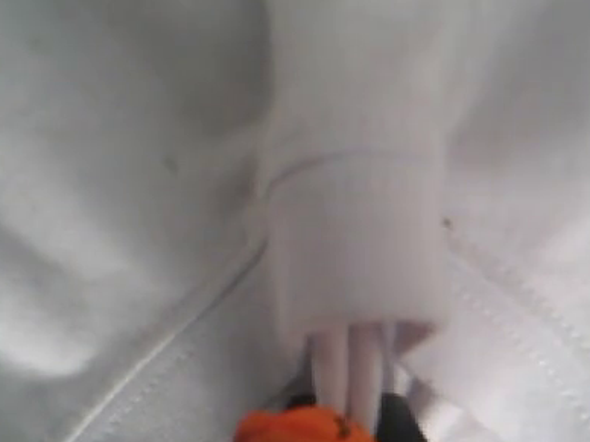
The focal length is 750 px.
Q: The surface at (125, 436): less than 20 cm from camera? Return JSON.
A: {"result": true}
Q: Let me check the distance from the surface at (178, 78) to the surface at (254, 265). I need it in cm. Return JSON.
A: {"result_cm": 2.9}
Q: Estimate the distance between the camera and the surface at (280, 365). I need it in cm. Return JSON.
A: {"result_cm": 11.2}
Q: What's the camera's distance to the surface at (99, 290), in cm? Return JSON.
A: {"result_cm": 11.0}
Q: What depth does the camera see the surface at (254, 265) at, in cm? Return JSON.
A: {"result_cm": 11.1}
Q: the depth at the surface at (586, 97), in cm? Return JSON.
A: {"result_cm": 10.1}
Q: What distance separates the surface at (586, 97) from the surface at (280, 365), in cm? Return JSON.
A: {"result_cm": 5.8}
